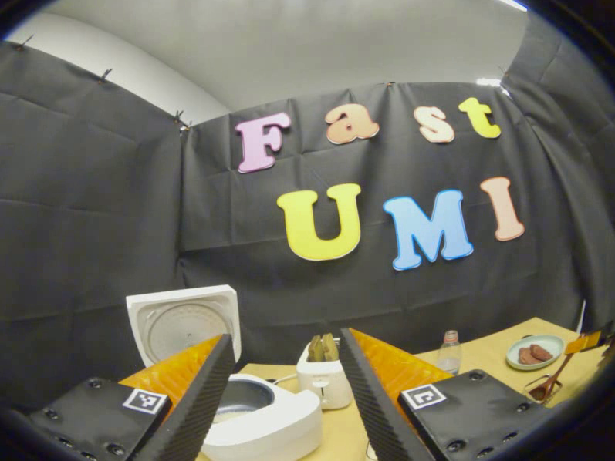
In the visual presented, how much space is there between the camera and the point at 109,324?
0.635 m

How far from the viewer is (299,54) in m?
1.986

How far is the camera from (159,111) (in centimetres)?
108.7

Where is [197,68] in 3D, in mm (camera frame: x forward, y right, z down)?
(1974, -1179, -2075)

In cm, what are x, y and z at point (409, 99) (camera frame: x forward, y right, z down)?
(106.3, 56.4, -78.2)

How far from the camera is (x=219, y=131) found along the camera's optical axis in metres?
1.225

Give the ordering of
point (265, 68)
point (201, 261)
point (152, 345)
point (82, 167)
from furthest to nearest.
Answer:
point (265, 68) → point (201, 261) → point (82, 167) → point (152, 345)

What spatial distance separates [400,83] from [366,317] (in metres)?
1.383

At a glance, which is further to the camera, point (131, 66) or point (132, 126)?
point (131, 66)

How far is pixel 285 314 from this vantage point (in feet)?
3.146

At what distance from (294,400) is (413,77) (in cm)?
339.3

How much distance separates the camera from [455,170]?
953 millimetres

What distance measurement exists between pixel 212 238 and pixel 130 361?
742mm

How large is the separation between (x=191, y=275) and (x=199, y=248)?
151mm

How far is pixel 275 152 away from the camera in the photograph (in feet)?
3.698

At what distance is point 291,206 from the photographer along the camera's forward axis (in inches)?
41.00

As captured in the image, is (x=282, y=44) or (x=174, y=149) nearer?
(x=174, y=149)

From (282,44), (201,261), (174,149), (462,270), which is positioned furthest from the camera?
(282,44)

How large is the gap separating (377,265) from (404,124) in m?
0.775

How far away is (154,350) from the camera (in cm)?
39.1

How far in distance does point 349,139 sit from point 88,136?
3.866ft

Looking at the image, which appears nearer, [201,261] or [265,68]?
[201,261]

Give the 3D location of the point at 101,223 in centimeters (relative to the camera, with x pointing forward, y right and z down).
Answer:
(70.5, -79.0, -2.9)
